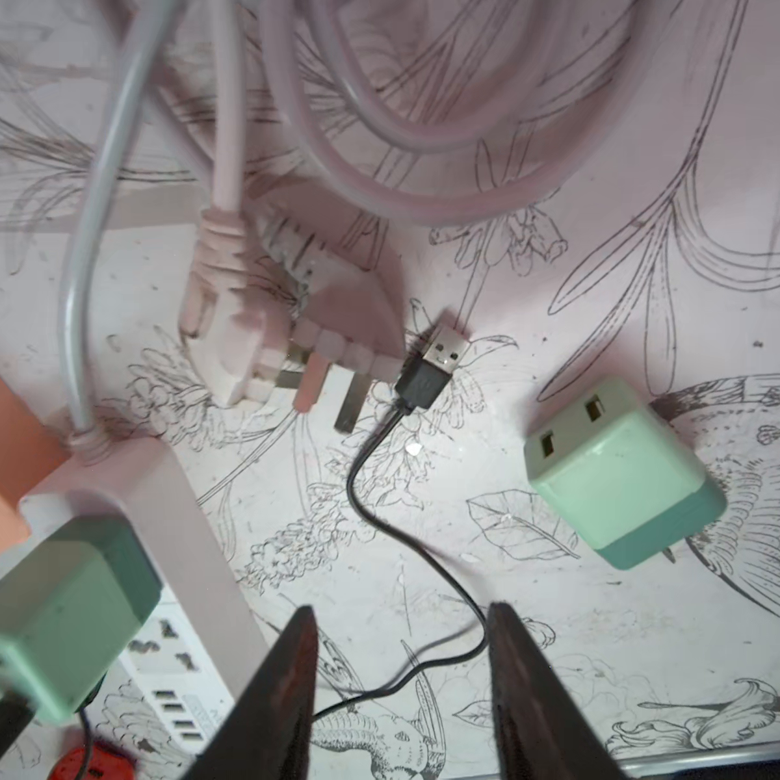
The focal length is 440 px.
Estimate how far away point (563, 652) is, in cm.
20.3
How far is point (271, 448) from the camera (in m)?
0.179
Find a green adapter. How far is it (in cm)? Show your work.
Pixel: (614, 472)
Edges: (570, 525), (673, 432)
Apparent size = sqrt((673 - 570)**2 + (525 - 432)**2) = 139 px
Actual size ~ 4.0 cm
Depth = focal length * actual size / apparent size = 440 * 4.0 / 139 = 12.7 cm
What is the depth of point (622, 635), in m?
0.193
